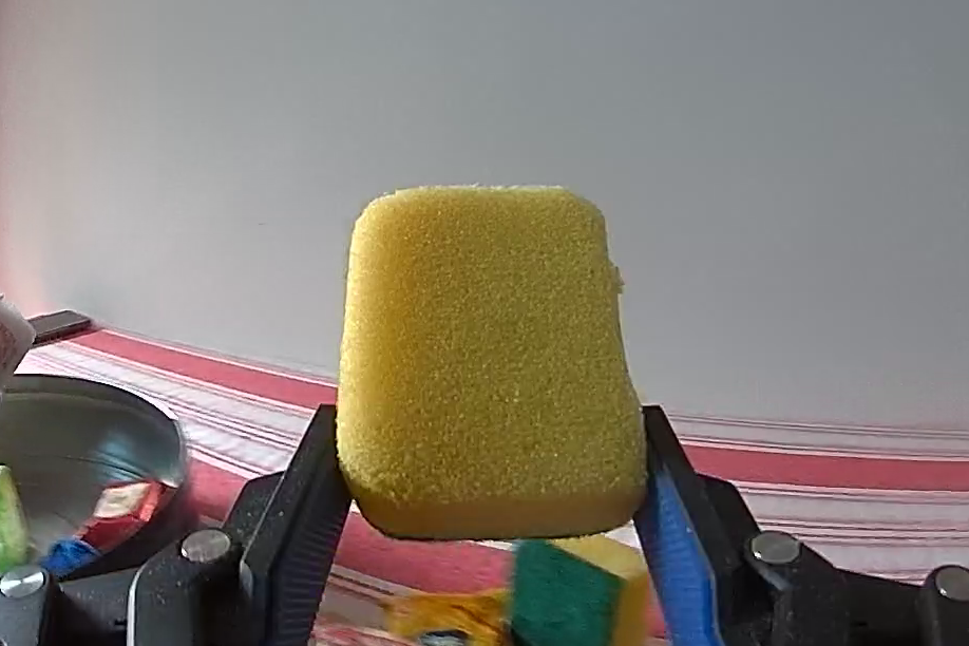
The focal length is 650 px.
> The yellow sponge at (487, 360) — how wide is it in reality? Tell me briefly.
The span of the yellow sponge at (487, 360) from edge to edge is 0.049 m.
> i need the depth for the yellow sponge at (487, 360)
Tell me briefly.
The yellow sponge at (487, 360) appears at a camera distance of 0.107 m.
